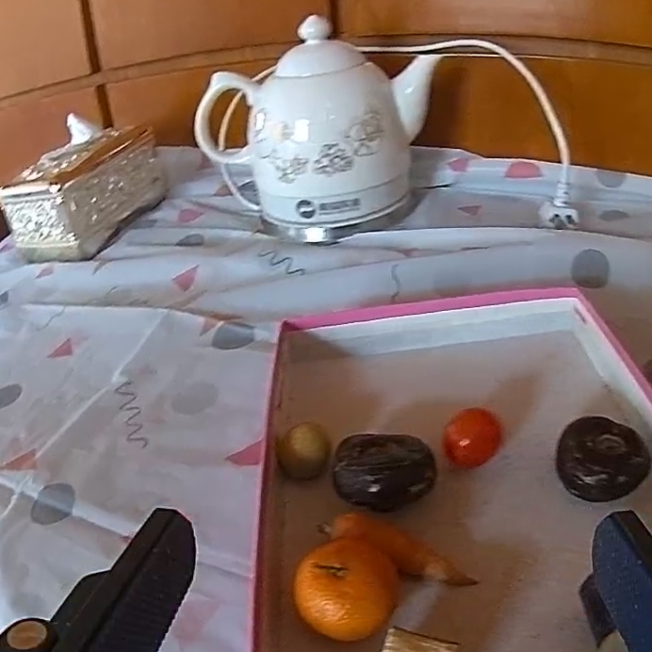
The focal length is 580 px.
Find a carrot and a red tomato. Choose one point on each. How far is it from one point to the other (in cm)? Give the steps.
Carrot: at (415, 560), depth ≈ 22.1 cm
Red tomato: at (472, 436), depth ≈ 26.8 cm
Difference in the image plane ≈ 5.2 cm
Depth difference = 26.8 − 22.1 = 4.7 cm
Straight-line distance = √(difference in the image plane² + depth difference²) = √(5.2² + 4.7²) = 7.0 cm
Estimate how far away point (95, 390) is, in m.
0.353
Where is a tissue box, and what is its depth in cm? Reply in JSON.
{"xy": [69, 202], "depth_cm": 50.1}
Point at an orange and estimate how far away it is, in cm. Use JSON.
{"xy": [347, 580], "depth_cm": 19.1}
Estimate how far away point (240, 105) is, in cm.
60.1
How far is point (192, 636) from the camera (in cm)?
20.9
